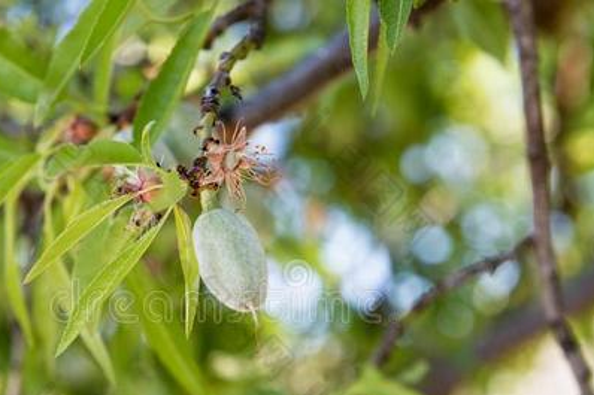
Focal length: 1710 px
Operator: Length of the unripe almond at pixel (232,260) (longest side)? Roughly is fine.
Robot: approximately 27 millimetres
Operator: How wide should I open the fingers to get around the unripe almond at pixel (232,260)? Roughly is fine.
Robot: approximately 17 millimetres
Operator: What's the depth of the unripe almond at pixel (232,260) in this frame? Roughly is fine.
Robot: approximately 426 millimetres
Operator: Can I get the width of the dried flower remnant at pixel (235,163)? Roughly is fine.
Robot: approximately 18 millimetres
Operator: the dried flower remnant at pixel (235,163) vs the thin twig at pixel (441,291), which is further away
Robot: the thin twig
